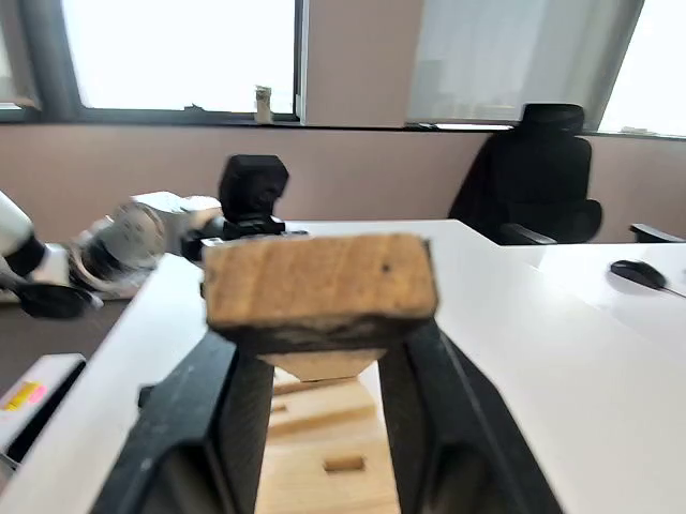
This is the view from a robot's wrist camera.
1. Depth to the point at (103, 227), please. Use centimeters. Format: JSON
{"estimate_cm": 33.8}
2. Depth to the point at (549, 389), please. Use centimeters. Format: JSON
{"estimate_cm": 38.4}
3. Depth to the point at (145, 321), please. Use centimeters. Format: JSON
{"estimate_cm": 44.1}
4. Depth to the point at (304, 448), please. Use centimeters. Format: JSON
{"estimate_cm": 27.9}
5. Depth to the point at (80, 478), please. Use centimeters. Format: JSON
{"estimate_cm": 26.8}
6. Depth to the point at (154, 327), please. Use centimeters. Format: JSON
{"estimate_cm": 43.4}
